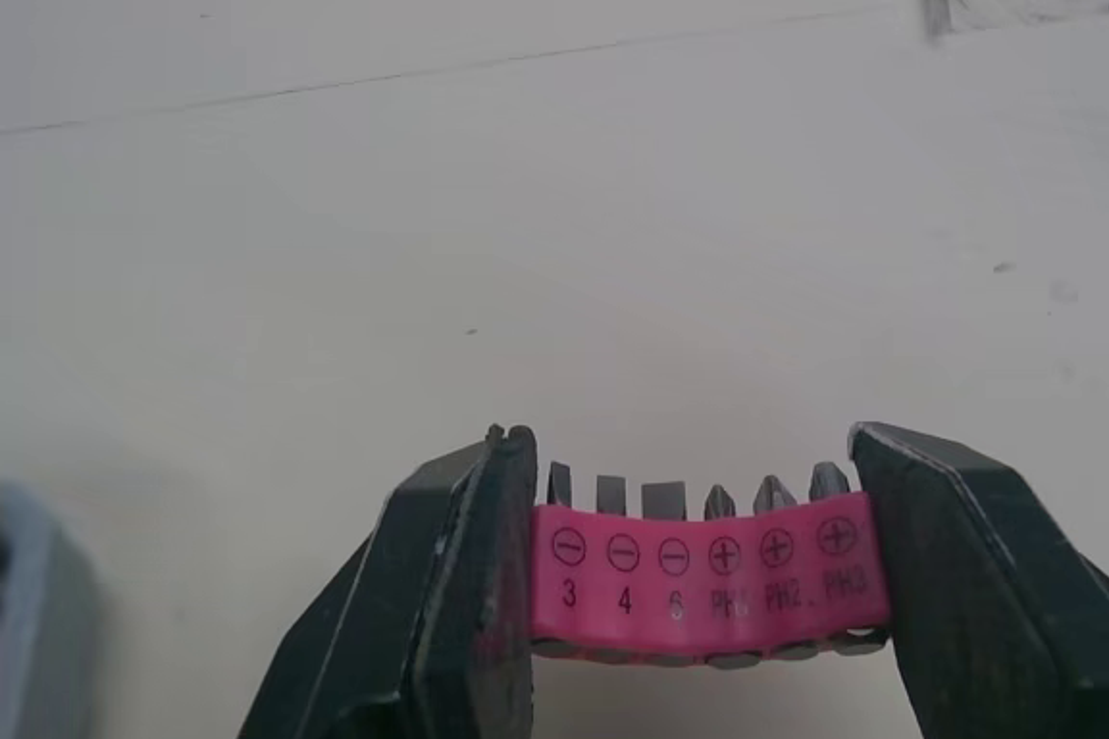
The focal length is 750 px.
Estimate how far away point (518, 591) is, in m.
0.079
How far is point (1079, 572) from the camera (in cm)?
6.2
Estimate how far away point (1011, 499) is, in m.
0.069
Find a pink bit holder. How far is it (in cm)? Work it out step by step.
Location: (705, 584)
Edge pixels: (705, 522), (712, 656)
Span in pixels = √((712 - 705)² + (656 - 522)²) = 134 px
Actual span ≈ 1.6 cm
Depth = focal length · actual span / span in pixels = 750 · 1.6 / 134 = 9.0 cm
